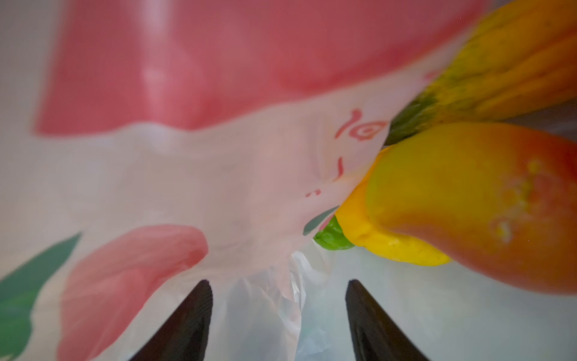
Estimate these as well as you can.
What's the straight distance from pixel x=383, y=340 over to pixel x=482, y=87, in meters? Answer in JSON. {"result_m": 0.106}
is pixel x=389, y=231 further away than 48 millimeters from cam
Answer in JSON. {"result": true}
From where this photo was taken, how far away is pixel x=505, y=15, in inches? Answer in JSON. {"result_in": 3.1}
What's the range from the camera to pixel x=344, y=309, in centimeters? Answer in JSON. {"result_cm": 24.7}
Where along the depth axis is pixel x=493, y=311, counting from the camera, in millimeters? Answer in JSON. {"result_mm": 133}
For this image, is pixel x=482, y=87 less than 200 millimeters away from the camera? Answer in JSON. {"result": true}
